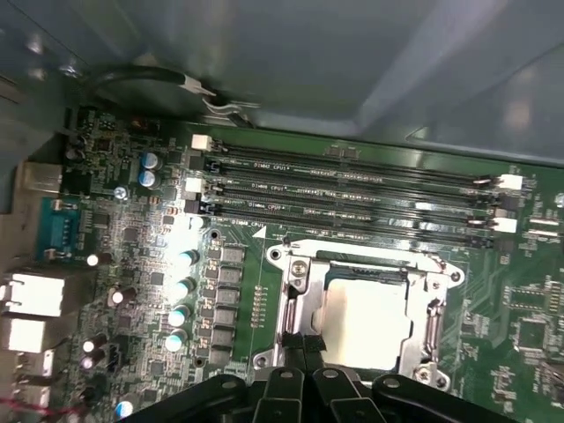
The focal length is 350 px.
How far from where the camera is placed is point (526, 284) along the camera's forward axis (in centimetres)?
18.3

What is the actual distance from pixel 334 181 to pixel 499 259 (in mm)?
97

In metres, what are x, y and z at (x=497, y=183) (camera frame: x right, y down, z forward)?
(0.105, -0.016, 0.168)

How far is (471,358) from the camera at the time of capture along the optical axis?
18.3cm

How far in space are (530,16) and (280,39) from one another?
2.31 inches

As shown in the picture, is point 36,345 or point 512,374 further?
point 512,374

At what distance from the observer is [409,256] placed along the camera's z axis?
0.181 metres

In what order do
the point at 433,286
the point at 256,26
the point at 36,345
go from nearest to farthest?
1. the point at 256,26
2. the point at 36,345
3. the point at 433,286

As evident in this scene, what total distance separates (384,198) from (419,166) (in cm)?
2.5

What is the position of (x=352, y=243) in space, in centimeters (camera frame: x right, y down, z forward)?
(3.7, 1.4, 18.1)

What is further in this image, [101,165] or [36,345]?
[101,165]

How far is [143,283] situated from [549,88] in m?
0.185

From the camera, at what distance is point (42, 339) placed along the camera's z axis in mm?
153

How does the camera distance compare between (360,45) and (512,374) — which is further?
(512,374)

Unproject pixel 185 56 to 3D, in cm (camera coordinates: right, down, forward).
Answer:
(-3.3, -5.4, 11.7)

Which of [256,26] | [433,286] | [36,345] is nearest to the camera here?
[256,26]

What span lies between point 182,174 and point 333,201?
7.9 cm

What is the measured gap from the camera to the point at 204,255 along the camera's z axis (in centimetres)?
18.1

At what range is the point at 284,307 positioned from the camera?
0.177 meters

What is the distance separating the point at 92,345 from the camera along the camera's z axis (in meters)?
0.169

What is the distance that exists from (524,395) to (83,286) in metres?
0.236

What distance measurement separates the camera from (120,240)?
18.1cm

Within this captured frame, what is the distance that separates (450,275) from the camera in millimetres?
182
